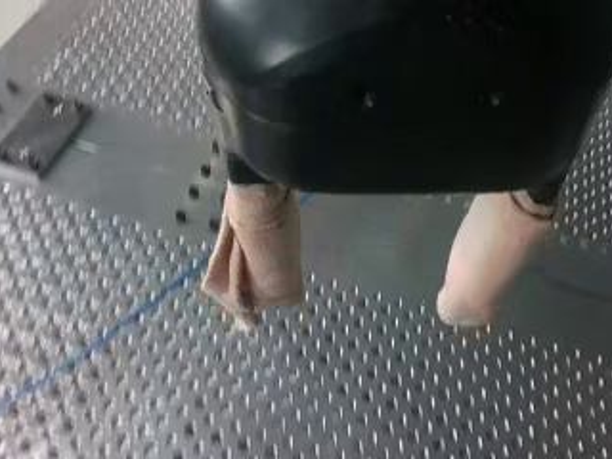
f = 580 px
Point 16,62 from point 475,370, distance? Measure in cm. Roughly is fine.
=> 55 centimetres
Point 111,433 from point 142,257, distance? Measure in cm. Roughly is fine.
=> 15 centimetres
Point 39,253 from point 284,350, distance? Measure in cm. Roughly is fine.
=> 22 centimetres
Does the camera see point 111,433 from a shorter distance than point 39,253? (Y/N)
=> Y
Need to know if point 142,257 is further from the camera than point 16,62. (Y/N)
=> N
Is point 475,370 less than 87 centimetres from the camera? (Y/N)
=> Y
